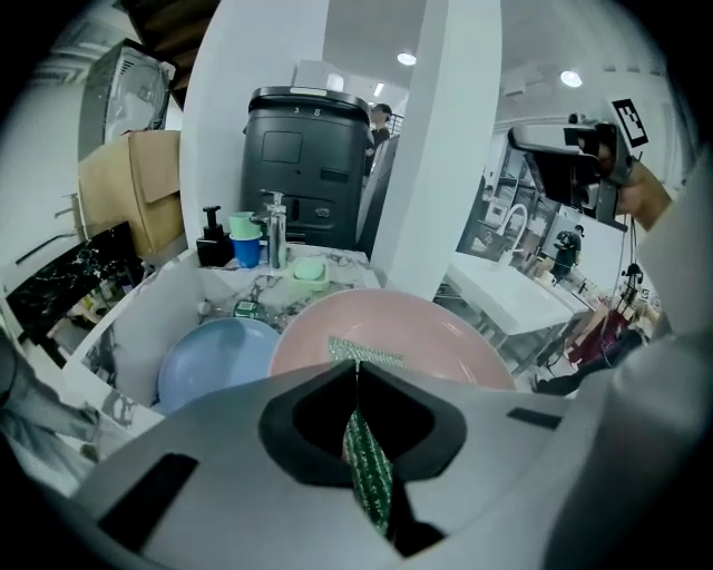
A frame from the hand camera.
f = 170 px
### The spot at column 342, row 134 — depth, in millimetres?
I'd estimate 536 millimetres.

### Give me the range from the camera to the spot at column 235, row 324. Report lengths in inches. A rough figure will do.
Approximately 13 inches.

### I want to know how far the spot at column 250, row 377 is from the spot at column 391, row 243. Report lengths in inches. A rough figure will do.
20 inches or so.

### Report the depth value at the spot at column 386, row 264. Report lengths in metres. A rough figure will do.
Looks like 0.56 metres.

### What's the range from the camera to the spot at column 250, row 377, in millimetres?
271 millimetres.

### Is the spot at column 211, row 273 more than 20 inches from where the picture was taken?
nope

